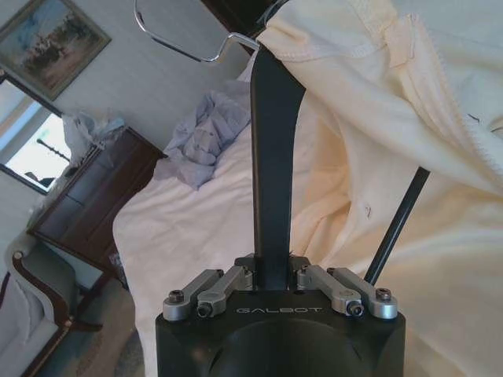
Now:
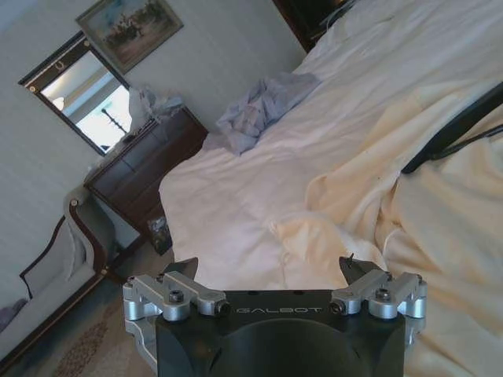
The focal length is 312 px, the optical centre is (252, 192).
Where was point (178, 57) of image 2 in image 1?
[111, 74]
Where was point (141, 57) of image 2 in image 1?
[70, 80]
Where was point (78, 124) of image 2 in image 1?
[9, 163]
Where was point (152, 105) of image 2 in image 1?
[91, 131]
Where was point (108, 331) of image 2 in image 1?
out of view
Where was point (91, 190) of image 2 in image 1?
[37, 236]
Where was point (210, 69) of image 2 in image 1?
[149, 82]
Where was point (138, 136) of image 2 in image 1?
[81, 167]
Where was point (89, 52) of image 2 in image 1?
[6, 81]
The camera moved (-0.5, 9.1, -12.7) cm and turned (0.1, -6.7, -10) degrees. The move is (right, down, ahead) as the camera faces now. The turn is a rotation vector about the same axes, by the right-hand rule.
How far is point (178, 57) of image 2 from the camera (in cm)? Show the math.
Match in image 1: (111, 74)
Lens distortion: small
Without the rotation = (111, 74) rotated by (-0.1, 6.7, 10) degrees = (174, 61)
Disparity in x = 174 - 178 = -4 px, too small to triangulate
Estimated depth ≈ 310.3 cm
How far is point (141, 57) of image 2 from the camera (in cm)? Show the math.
Match in image 1: (70, 80)
Lens distortion: small
Without the rotation = (70, 80) rotated by (-0.1, 6.7, 10) degrees = (136, 61)
Disparity in x = 136 - 141 = -5 px, too small to triangulate
Estimated depth ≈ 298.8 cm
